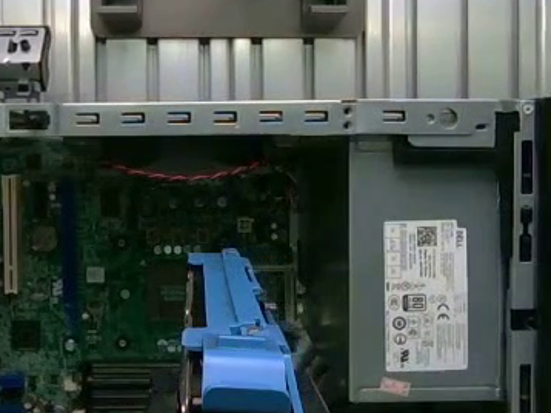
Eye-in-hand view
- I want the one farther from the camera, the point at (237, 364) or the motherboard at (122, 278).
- The motherboard.
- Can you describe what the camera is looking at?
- The camera is looking into an open computer case with a green circuit board on the left and a grey metal power supply on the right. A bright blue plastic part sits near the bottom middle, and a metal rail runs across the case. Behind the case is a ribbed, silvery surface.
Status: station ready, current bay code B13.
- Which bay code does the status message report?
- The status message reports bay code B13.
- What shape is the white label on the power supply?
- The white label is a rectangle.
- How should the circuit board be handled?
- Gently, by its edges, with static protection.
